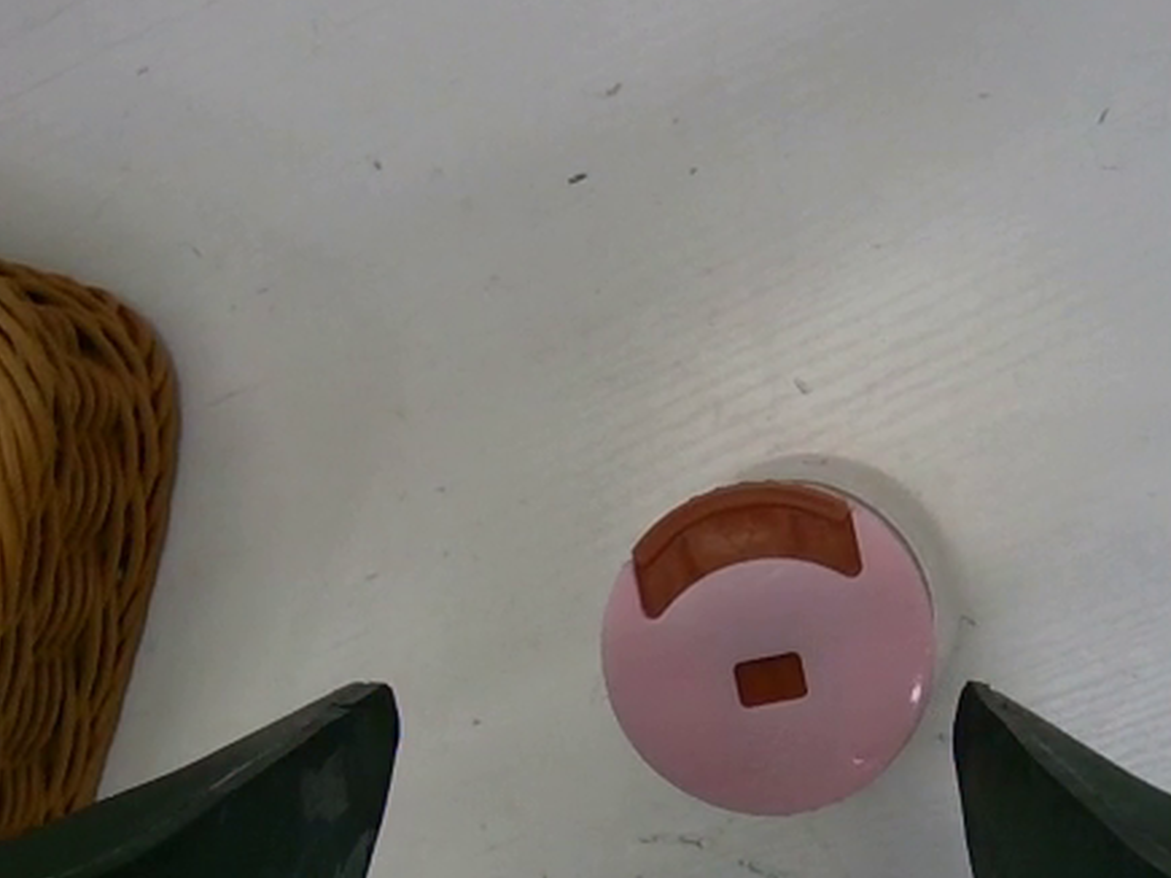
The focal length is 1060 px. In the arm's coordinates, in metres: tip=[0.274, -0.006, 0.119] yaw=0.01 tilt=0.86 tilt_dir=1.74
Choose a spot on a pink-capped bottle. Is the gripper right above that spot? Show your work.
Pink-capped bottle: at (771, 650)
Where the gripper would land: (672, 715)
Offset right in the picture ≈ 0.015 m
Offset up in the picture ≈ 0.010 m
Picture right, in the arm's axes = (cos(yaw), sin(yaw)) = (cos(0.01), sin(0.01)) = (1.000, 0.010)
Picture up, in the arm's axes = (-sin(yaw), cos(yaw)) = (-0.010, 1.000)
Move = offset right × picture right + offset up × picture up = 0.015 × (1.000, 0.010) + 0.010 × (-0.010, 1.000) = (0.015, 0.010) m
Target = tip + move = (0.274, -0.006) + (0.015, 0.010) = (0.289, 0.004) m
Length of the move = √(0.015² + 0.010²) = 0.018 m
Lined up (within 0.02 m)? 0.018 < 0.02, so yes
